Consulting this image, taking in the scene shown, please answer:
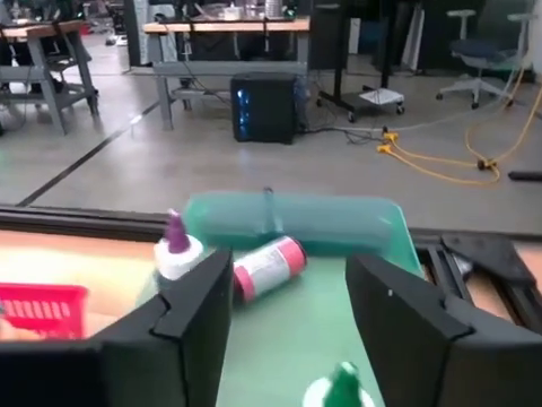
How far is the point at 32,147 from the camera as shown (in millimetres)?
2812

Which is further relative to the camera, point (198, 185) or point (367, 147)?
point (367, 147)

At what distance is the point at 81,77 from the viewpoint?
3374mm

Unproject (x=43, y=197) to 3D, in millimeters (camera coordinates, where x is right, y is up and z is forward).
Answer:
(-1373, 38, 2165)

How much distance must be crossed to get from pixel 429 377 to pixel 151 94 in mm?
4424

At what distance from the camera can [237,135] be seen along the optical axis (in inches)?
114.25

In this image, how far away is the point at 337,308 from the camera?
30.9 centimetres

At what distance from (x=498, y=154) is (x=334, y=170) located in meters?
1.22

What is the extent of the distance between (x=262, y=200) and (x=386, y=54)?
353.9 centimetres

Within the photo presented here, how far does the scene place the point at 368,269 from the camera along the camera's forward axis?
0.09 meters

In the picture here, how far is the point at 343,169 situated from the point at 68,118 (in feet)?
8.71

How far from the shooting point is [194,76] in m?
2.93

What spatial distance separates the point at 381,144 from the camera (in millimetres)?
2831

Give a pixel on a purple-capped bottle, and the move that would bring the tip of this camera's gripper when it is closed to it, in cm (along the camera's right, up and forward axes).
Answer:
(175,244), offset (-6.5, -0.7, 11.1)

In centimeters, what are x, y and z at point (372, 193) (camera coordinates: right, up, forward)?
(59.5, 5.8, 218.8)

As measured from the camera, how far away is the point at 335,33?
3295 millimetres

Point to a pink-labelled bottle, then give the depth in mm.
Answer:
[268, 266], 312 mm

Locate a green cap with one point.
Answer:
[340, 389]

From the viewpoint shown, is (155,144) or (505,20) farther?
(505,20)

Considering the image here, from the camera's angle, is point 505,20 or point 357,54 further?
point 357,54
